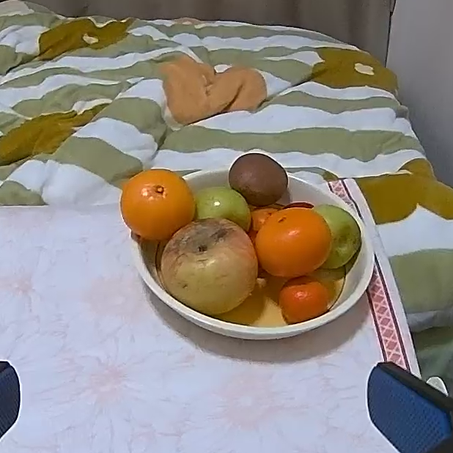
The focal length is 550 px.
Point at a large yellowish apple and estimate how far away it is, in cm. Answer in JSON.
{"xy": [208, 261], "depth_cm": 38.3}
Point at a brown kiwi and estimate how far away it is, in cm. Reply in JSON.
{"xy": [256, 175], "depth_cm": 47.4}
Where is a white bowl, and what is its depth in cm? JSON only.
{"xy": [301, 191], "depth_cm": 50.8}
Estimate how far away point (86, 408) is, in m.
0.363
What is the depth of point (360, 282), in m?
0.411
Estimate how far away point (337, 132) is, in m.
0.963
